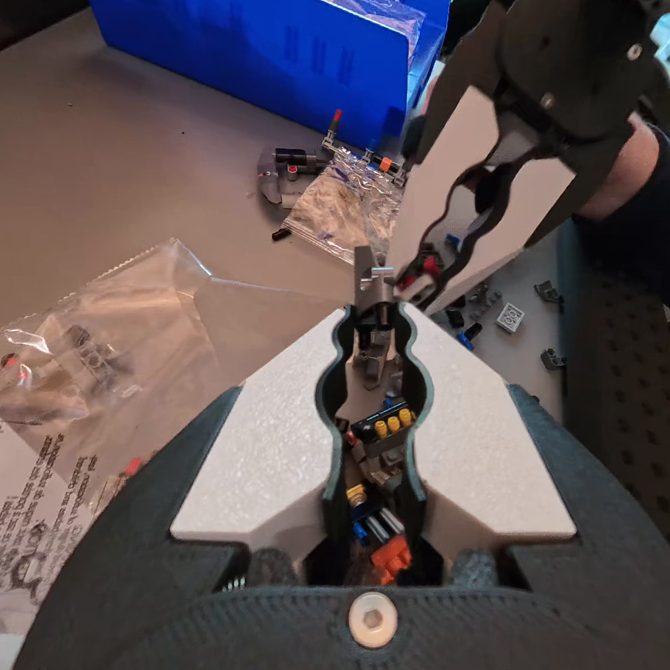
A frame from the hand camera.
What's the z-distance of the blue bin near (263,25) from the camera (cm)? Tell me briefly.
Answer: About 32.1 cm from the camera.
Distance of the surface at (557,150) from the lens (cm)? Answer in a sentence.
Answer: The depth is 17.8 cm.
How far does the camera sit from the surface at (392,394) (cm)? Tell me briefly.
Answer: 24.2 cm, roughly.
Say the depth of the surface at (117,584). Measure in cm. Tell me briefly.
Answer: Close to 5.9 cm.
